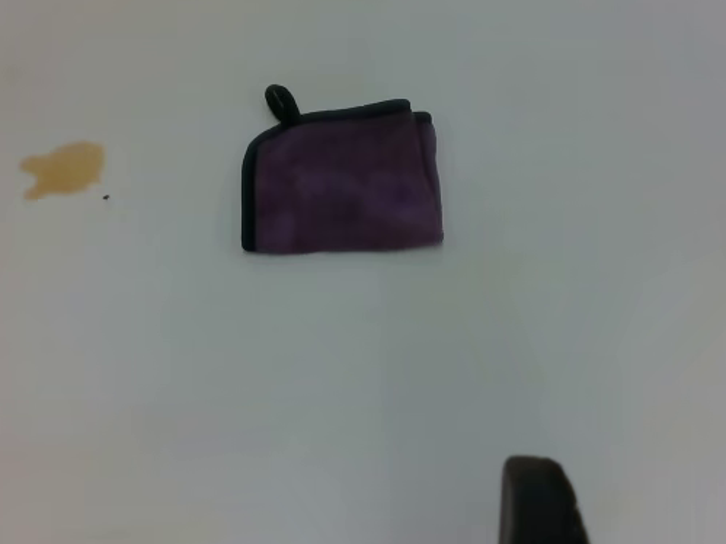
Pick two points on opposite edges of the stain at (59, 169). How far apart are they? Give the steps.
Physical size ~ 4.6 cm
Edges: (33, 174), (104, 162)
Size in the image = sqrt((104 - 33)**2 + (174 - 162)**2) = 72 px
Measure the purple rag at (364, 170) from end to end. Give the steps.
Physical size ~ 12.6 cm
Edges: (243, 170), (435, 170)
Size in the image = 435 - 243 = 192 px
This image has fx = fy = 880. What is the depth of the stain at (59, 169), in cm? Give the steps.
Distance from the camera = focal length * physical size / size in the image = 880 * 4.6 / 72 = 56.2 cm
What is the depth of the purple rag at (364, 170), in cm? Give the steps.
Distance from the camera = focal length * physical size / size in the image = 880 * 12.6 / 192 = 57.8 cm
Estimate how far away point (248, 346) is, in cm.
52.3
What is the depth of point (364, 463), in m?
0.484
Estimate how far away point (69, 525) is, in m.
0.467
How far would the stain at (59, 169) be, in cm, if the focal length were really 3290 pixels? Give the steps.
Distance from the camera = focal length * physical size / size in the image = 3290 * 4.6 / 72 = 210.2 cm
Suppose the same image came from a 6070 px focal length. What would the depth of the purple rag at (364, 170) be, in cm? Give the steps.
Distance from the camera = focal length * physical size / size in the image = 6070 * 12.6 / 192 = 398.3 cm
